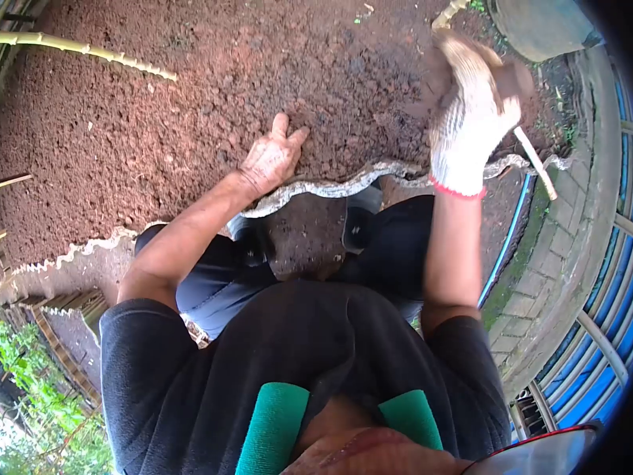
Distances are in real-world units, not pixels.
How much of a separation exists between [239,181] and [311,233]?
1.509ft

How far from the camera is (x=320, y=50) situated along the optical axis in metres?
0.38

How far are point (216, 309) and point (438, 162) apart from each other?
1.294 feet

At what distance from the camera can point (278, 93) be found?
370 mm

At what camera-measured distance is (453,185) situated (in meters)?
0.19

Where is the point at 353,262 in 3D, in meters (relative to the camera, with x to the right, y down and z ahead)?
(0.072, 0.048, 0.462)

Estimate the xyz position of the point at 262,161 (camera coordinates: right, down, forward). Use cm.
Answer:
(-7.7, -11.3, 34.0)

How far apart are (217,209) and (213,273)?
5.96 inches

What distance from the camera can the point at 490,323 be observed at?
0.81 metres

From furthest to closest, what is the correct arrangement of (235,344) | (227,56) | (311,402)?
(227,56), (235,344), (311,402)

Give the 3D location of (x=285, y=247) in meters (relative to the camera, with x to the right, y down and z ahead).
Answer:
(-0.102, 0.035, 0.801)

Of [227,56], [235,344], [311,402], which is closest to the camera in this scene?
[311,402]

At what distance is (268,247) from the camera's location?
0.77m

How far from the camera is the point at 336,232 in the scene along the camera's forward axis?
0.77 m

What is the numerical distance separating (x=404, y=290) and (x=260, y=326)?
244mm

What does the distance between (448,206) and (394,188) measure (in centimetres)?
52.8

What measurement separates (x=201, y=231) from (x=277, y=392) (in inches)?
9.09

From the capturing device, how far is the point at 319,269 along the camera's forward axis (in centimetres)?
79.0

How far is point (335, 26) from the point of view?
1.145ft

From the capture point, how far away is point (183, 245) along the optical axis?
277mm

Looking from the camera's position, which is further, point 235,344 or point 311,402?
point 235,344
